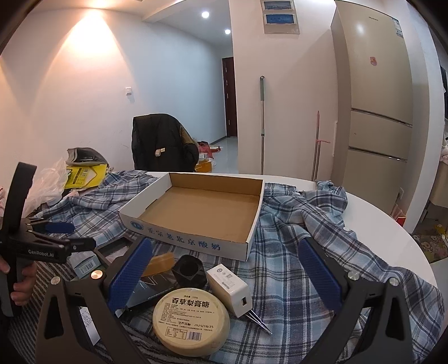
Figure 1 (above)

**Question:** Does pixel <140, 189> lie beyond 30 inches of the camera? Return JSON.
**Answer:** {"value": false}

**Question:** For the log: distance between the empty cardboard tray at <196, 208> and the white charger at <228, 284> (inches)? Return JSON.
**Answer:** {"value_in": 8.8}

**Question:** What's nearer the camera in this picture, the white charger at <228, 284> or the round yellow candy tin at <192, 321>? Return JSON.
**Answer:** {"value": "round yellow candy tin"}

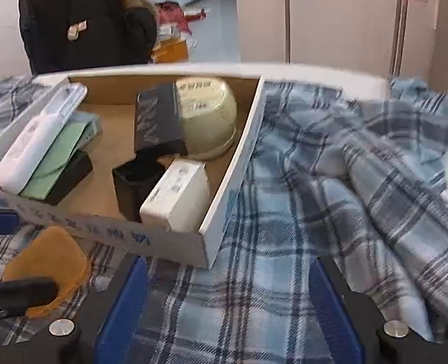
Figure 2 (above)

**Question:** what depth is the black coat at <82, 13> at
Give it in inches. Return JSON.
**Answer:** {"value_in": 49.7}

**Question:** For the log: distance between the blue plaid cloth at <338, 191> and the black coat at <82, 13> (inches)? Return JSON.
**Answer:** {"value_in": 56.9}

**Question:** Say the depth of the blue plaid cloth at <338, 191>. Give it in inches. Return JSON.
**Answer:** {"value_in": 9.0}

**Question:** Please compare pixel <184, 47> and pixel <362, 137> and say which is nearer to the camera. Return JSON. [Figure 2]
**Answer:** {"value": "pixel <362, 137>"}

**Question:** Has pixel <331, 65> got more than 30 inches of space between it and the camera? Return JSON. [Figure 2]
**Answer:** {"value": true}

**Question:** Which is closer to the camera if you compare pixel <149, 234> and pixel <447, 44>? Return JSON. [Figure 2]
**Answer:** {"value": "pixel <149, 234>"}

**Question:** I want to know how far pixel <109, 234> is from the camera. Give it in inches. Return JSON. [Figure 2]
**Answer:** {"value_in": 8.6}

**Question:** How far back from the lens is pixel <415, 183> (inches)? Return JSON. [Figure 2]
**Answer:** {"value_in": 8.1}

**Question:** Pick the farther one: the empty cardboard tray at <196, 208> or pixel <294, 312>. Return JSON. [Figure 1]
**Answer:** {"value": "empty cardboard tray at <196, 208>"}

